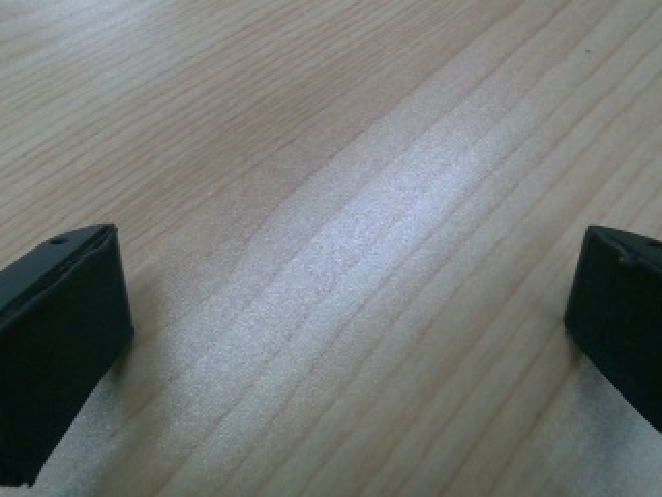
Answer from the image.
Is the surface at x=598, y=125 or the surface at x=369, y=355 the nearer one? the surface at x=369, y=355
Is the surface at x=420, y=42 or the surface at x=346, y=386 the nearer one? the surface at x=346, y=386
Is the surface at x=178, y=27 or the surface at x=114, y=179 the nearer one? the surface at x=114, y=179
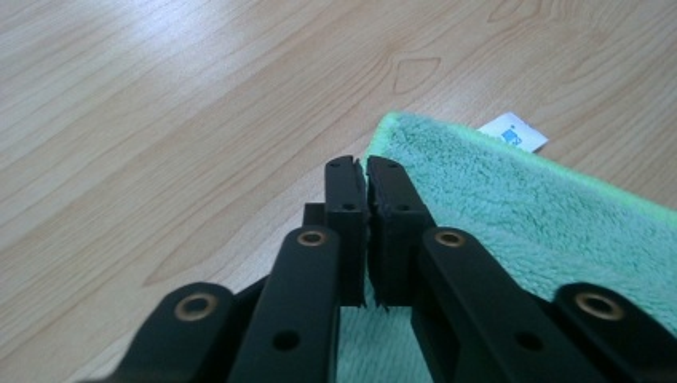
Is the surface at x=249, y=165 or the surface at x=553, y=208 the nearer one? the surface at x=553, y=208
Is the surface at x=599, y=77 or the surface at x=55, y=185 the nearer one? the surface at x=55, y=185
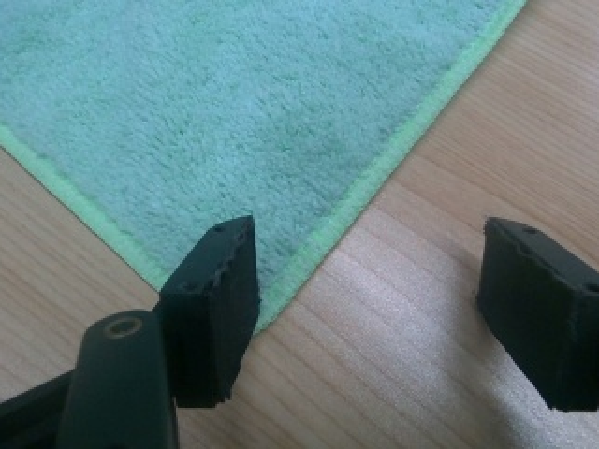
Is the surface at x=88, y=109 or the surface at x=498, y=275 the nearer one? the surface at x=498, y=275
